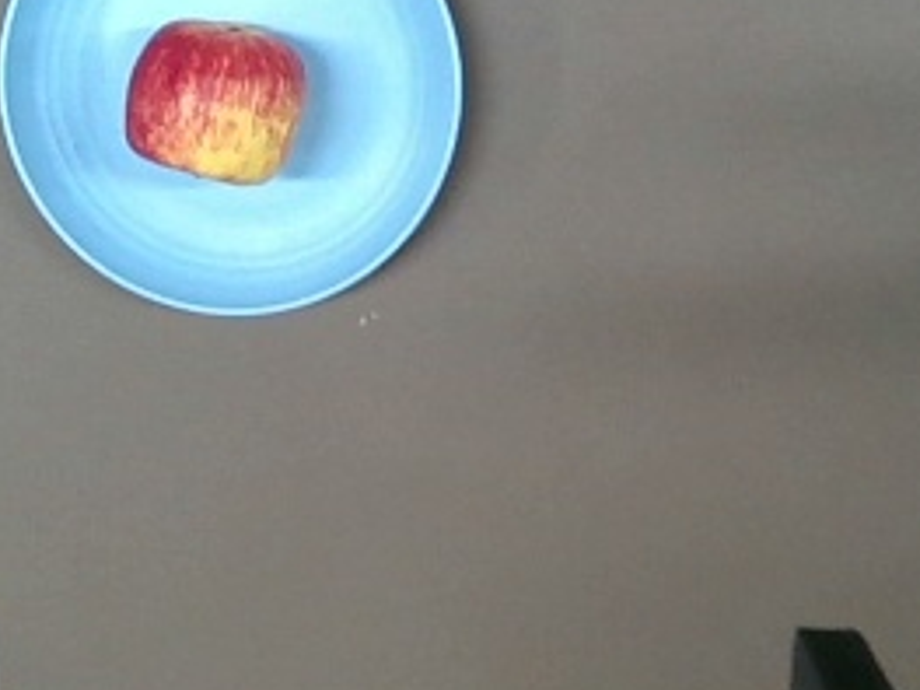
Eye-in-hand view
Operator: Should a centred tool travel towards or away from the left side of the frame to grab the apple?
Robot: towards
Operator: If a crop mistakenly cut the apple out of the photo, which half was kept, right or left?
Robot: right
